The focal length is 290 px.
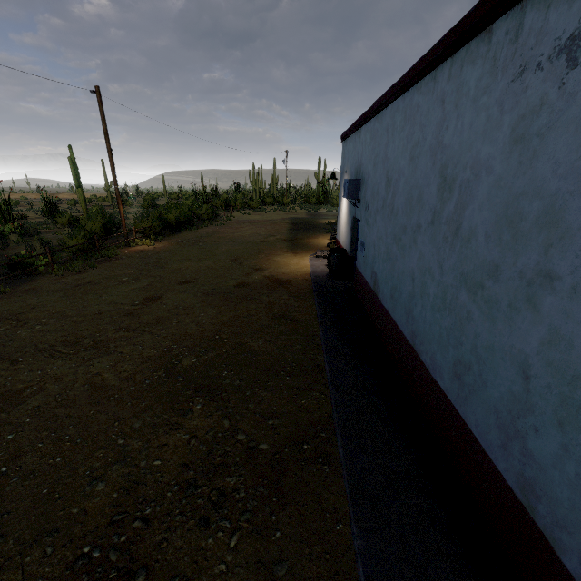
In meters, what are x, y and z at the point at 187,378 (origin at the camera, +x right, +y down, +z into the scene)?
(-1.85, 1.58, 5.23)

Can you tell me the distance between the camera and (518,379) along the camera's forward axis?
2.51 metres

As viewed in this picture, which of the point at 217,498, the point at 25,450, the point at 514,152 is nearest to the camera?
the point at 514,152

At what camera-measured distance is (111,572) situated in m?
2.63

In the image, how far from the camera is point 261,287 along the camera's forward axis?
9688 millimetres

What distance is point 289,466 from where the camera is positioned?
3.65 metres

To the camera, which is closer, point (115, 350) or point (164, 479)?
point (164, 479)

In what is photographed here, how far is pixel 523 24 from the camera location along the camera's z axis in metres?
2.52

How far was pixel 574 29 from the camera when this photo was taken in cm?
205

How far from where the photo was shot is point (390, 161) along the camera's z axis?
598cm

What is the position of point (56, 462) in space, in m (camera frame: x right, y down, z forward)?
(-2.95, 2.17, 3.66)

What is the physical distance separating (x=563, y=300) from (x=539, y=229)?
60cm

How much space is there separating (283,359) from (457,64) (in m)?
5.20

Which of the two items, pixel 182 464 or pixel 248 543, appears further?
pixel 182 464

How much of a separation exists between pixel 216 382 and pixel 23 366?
3.82 meters

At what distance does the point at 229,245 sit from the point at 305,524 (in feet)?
44.9

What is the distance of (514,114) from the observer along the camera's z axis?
261cm

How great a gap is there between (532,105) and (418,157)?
2278 mm

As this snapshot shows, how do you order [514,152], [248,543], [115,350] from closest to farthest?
[514,152] → [248,543] → [115,350]

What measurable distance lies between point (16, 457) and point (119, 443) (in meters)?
1.20

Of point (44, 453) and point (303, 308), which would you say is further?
point (303, 308)

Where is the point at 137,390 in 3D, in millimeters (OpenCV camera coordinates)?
(-2575, 1689, 4891)

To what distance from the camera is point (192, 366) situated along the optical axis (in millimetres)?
5547
